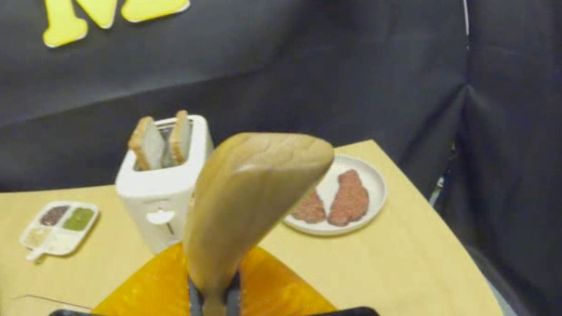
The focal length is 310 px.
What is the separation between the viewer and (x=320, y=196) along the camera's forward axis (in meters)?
0.515

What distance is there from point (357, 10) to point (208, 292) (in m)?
0.705

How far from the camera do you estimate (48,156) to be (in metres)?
0.608

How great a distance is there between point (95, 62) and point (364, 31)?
637 millimetres

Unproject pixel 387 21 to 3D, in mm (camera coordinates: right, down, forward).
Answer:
(286, -360, 636)

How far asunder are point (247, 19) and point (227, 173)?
600mm

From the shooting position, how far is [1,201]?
1.725 feet

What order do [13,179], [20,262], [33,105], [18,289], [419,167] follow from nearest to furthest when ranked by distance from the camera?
[18,289] < [20,262] < [33,105] < [13,179] < [419,167]

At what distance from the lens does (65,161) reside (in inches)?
24.73

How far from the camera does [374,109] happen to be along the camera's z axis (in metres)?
0.748

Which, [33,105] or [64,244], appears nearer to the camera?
[64,244]

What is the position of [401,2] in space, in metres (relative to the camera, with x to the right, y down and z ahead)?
(0.335, -0.419, 0.617)

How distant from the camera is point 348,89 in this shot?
70.4 cm

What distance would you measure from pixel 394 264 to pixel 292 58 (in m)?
0.511

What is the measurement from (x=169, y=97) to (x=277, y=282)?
1.979 ft

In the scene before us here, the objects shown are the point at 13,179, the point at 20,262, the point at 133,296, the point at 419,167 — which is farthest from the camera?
the point at 419,167

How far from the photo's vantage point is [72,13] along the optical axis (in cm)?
46.7

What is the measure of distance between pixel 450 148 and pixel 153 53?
0.938 meters

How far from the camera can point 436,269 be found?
0.359m

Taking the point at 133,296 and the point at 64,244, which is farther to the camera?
the point at 64,244

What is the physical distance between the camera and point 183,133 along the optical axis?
17.16 inches

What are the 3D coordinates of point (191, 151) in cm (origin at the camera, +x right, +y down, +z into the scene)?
(-12.7, -1.0, 41.2)
